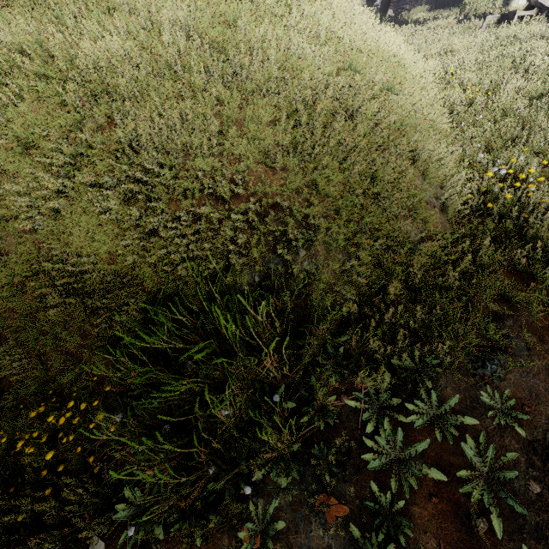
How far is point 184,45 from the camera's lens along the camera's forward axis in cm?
223

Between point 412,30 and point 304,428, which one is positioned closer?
point 304,428

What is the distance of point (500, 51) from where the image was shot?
5336mm

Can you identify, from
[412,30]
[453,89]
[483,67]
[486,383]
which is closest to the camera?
[486,383]

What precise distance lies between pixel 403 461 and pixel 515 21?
9598 mm

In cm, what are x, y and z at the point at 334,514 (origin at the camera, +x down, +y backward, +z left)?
(115, -132, -29)

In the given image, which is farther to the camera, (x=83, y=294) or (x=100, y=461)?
(x=83, y=294)

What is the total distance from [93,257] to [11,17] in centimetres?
210

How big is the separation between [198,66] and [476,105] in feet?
12.3

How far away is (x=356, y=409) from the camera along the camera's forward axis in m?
1.63

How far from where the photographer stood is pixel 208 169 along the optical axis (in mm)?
2006

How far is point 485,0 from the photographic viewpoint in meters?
9.20

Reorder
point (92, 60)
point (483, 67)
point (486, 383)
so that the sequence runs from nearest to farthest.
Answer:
point (486, 383) → point (92, 60) → point (483, 67)

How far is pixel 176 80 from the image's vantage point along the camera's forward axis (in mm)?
2129

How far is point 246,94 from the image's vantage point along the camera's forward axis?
6.91 feet

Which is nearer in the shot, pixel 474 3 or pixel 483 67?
pixel 483 67

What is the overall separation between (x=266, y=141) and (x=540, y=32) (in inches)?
284

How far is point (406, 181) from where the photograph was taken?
6.81 feet

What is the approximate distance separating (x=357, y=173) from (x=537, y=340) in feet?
5.10

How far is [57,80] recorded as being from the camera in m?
2.06

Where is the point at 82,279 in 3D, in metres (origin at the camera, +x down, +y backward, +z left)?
(0.04, -2.25, 1.57)

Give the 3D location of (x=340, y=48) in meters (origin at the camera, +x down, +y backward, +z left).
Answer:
(-2.50, -3.04, -0.74)

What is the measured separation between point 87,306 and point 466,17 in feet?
44.0
